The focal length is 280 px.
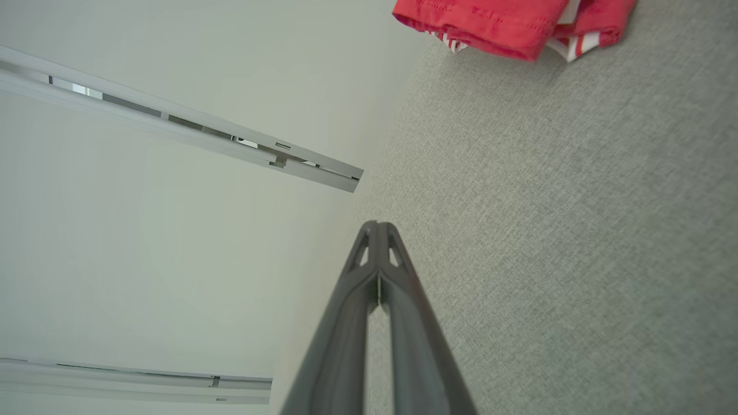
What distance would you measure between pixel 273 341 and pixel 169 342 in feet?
1.12

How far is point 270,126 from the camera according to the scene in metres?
0.68

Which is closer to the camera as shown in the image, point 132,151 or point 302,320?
point 302,320

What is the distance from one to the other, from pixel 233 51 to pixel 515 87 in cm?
60.4

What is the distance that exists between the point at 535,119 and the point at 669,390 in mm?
138

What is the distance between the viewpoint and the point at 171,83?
0.59 m

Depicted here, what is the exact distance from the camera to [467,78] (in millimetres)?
243

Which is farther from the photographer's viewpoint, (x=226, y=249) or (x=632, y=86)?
(x=226, y=249)

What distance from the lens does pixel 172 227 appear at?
0.73 metres

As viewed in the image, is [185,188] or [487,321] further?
[185,188]

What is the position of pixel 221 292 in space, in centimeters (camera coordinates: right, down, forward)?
(-46.2, 26.4, 88.2)

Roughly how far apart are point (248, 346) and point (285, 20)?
1.05m

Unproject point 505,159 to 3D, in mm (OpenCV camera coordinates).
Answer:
(86, -30, 179)

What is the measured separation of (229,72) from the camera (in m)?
0.60

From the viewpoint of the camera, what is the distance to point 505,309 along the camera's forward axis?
0.507 feet

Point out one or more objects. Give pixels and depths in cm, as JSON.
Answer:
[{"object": "red garment", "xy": [496, 20], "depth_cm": 16.2}]

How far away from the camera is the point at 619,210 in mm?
119

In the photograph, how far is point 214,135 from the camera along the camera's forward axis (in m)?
0.65
